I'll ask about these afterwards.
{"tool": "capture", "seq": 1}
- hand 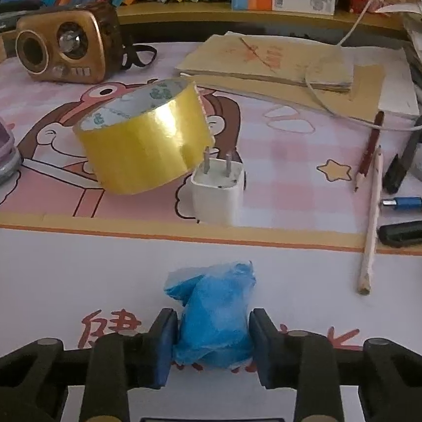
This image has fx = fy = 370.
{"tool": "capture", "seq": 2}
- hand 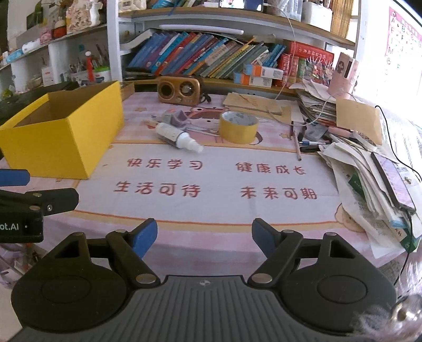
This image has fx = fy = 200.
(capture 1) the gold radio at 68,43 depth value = 33.2 cm
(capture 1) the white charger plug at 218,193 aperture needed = 2.9 cm
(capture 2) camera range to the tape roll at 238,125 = 38.2 cm
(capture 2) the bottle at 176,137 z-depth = 36.0 cm
